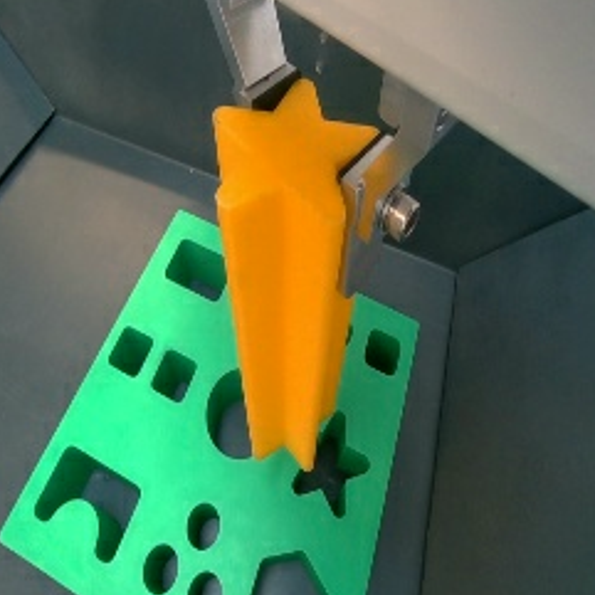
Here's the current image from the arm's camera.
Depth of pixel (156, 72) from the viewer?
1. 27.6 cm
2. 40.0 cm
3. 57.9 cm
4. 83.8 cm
2

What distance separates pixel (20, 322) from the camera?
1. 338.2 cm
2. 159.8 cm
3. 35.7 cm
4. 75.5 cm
3

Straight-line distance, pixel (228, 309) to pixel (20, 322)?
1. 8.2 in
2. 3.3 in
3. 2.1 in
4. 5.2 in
1

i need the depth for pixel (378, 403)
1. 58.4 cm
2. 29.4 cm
2

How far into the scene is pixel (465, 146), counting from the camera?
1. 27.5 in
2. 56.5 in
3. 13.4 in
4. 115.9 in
3

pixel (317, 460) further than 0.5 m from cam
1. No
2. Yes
1

